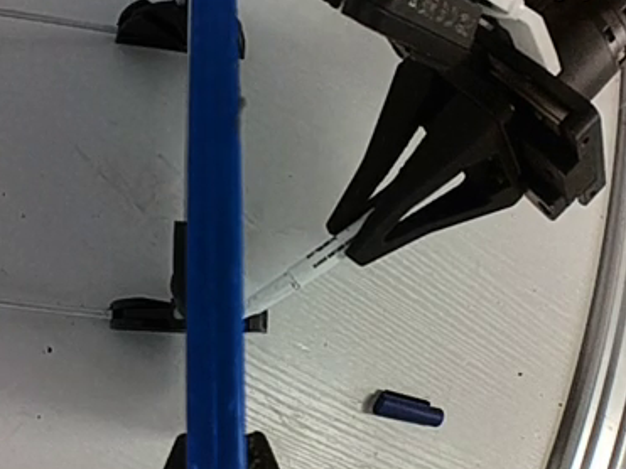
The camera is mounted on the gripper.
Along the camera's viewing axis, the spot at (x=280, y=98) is 0.329 m out.
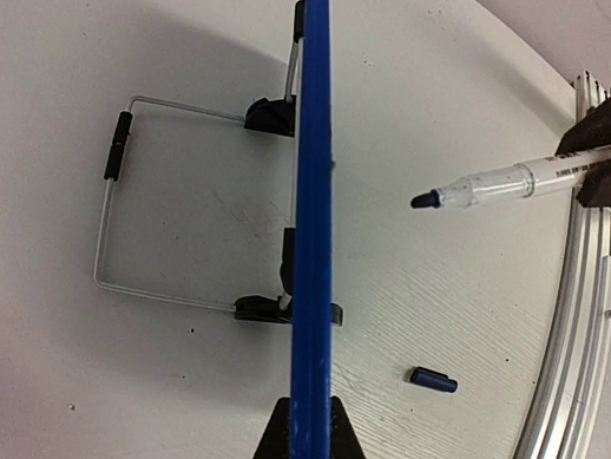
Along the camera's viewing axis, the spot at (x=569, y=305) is 0.370 m out.
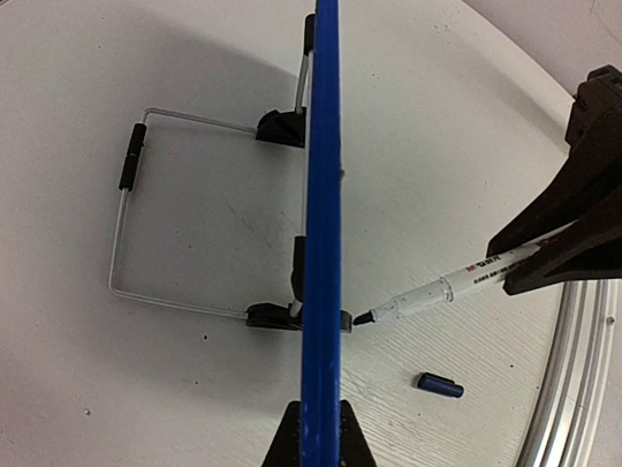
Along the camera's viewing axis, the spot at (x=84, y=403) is 0.211 m out.
